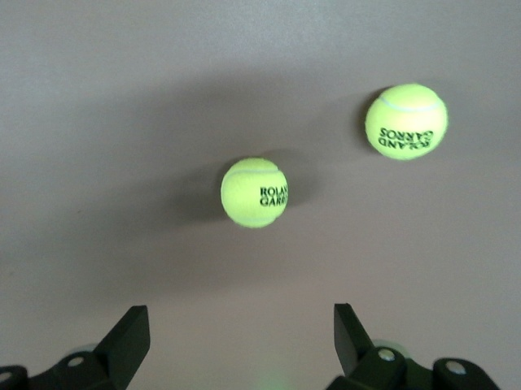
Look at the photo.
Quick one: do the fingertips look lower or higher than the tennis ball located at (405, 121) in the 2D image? Lower
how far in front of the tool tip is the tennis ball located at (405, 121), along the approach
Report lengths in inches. 4.4 inches
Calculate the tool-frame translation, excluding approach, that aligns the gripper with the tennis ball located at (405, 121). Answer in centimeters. Right by 13.3 centimeters; up by 11.1 centimeters
